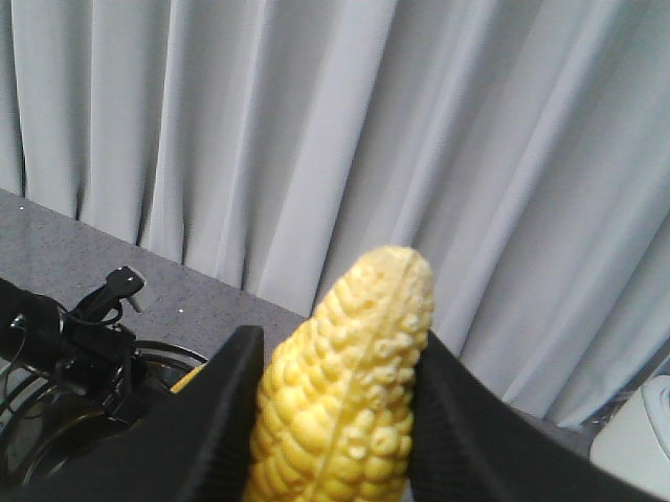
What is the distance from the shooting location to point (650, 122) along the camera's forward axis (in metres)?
0.617

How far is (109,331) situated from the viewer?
0.481m

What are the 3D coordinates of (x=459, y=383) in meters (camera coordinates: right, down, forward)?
(0.021, 0.026, 0.090)

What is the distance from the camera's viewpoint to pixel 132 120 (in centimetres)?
81.9

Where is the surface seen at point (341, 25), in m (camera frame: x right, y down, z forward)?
(0.005, -0.259, 0.648)

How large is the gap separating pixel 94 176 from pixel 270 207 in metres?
0.316

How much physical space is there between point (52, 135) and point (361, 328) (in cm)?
94.5

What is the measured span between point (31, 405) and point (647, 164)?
724 millimetres

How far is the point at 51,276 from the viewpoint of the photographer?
2.732ft

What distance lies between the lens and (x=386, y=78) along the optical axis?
687mm

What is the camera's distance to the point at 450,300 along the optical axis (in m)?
0.795

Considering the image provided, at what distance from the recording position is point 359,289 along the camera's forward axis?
10.0cm

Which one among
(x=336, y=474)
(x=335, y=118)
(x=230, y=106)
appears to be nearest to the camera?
(x=336, y=474)

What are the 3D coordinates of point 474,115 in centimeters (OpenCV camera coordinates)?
(18.1, -15.6, 68.8)

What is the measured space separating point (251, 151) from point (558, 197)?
0.430m

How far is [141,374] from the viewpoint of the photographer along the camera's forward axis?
49.2 cm

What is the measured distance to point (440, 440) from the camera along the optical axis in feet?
0.268

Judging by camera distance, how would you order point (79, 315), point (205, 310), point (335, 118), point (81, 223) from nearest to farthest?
point (79, 315), point (335, 118), point (205, 310), point (81, 223)

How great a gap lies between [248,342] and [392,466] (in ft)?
0.120

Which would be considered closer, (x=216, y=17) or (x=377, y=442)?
(x=377, y=442)

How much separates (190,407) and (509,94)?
2.170ft

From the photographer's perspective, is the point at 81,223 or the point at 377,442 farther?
the point at 81,223

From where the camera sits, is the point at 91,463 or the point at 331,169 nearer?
the point at 91,463
